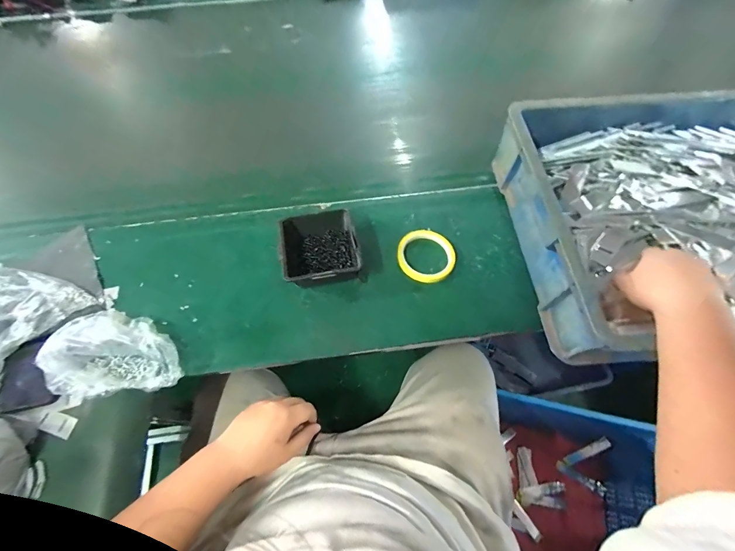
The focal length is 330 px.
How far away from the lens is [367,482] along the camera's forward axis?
1.466 ft

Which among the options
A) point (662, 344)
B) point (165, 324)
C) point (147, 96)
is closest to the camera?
point (662, 344)

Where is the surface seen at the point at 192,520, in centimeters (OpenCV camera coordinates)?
(-20.1, 28.1, 38.3)

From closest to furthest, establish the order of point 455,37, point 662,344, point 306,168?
point 662,344
point 306,168
point 455,37

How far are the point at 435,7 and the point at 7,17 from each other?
1.27 metres

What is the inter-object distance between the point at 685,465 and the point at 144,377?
0.64 meters

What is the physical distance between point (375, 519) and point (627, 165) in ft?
2.10

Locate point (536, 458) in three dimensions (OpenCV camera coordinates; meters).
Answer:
(0.537, 0.581, 1.059)

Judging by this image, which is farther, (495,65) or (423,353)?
(495,65)

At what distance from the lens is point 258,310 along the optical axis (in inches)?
20.77

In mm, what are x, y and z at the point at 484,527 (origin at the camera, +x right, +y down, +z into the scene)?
(163, 352, 464)

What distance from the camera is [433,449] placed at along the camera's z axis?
1.783 feet

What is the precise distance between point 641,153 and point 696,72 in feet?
4.03

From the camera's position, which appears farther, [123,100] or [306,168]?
[123,100]

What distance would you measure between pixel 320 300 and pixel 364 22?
91.8 centimetres

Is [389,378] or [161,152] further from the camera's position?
[161,152]

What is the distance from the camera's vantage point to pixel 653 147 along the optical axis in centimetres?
55.6

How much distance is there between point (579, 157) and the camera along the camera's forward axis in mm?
571

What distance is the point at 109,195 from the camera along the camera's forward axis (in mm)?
1504

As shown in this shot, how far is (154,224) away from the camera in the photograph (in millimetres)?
608

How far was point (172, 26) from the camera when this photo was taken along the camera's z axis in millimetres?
1162

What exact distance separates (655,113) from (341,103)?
0.56m

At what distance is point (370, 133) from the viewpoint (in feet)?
2.36
